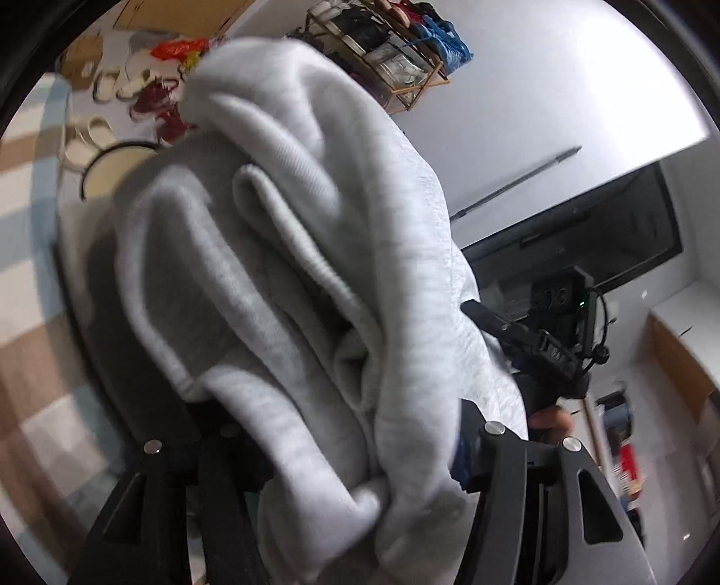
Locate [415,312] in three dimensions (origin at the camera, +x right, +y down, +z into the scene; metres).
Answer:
(0.015, 0.002, 0.076)

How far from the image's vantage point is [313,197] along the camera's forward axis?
0.079 metres

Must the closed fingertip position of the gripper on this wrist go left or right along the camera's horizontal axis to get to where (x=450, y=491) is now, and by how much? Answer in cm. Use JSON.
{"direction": "right", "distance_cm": 3.2}

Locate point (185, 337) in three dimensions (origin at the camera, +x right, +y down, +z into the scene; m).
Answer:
(-0.064, 0.011, 0.084)

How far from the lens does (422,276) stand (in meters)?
0.077

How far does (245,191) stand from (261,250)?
21 mm

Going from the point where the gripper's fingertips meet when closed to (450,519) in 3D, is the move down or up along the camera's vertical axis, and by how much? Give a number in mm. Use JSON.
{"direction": "down", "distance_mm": 43}

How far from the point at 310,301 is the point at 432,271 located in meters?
0.037

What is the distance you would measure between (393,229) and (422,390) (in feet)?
0.152

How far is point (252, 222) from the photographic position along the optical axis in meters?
0.081

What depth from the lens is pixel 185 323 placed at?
8.3 cm

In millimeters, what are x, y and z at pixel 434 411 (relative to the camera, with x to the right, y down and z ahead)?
(20, 30, 73)

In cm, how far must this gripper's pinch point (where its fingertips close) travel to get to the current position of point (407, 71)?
97.8

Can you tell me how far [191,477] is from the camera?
0.061 metres

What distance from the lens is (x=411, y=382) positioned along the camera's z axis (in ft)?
0.240

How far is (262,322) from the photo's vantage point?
0.255 ft

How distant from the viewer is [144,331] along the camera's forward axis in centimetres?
7.8

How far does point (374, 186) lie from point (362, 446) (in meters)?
0.082

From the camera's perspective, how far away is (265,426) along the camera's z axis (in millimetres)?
71

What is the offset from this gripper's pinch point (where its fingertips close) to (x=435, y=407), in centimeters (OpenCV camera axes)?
(2.1, -0.6, -5.7)

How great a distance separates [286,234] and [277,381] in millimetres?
45

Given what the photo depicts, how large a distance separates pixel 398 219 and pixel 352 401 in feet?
0.184
